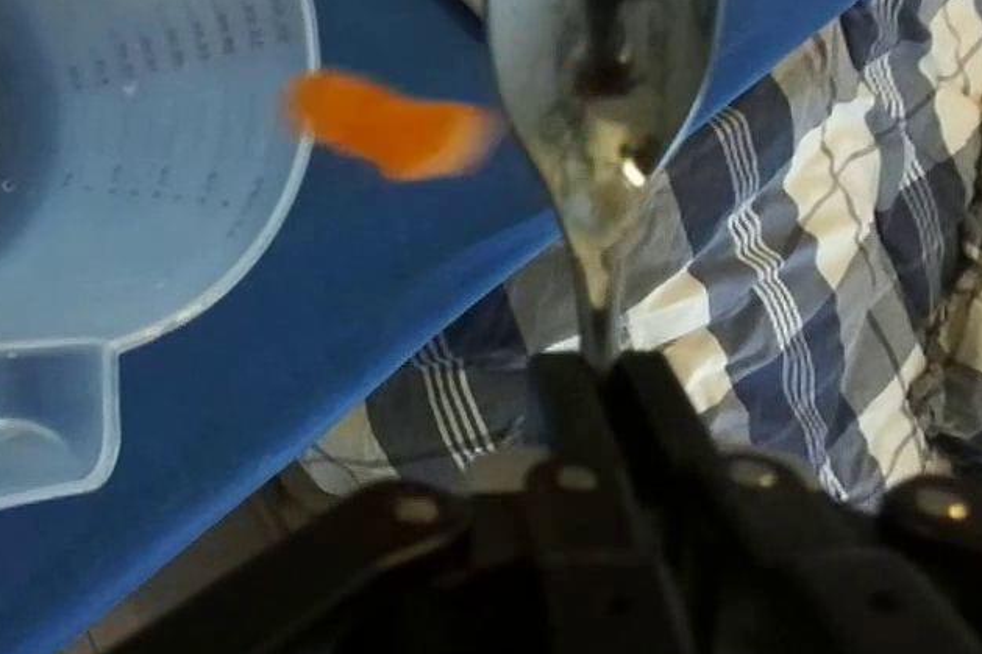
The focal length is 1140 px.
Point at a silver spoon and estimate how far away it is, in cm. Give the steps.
Pixel: (608, 0)
Endpoints: (491, 65), (709, 65)
Span in the image = 709 - 491 = 218 px
True span: about 3.2 cm
Distance = focal length * true span / span in the image = 1140 * 3.2 / 218 = 16.7 cm
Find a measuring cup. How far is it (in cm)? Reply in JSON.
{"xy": [124, 234], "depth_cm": 30.8}
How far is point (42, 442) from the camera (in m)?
0.235
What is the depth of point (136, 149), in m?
0.320
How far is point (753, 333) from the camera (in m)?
1.037
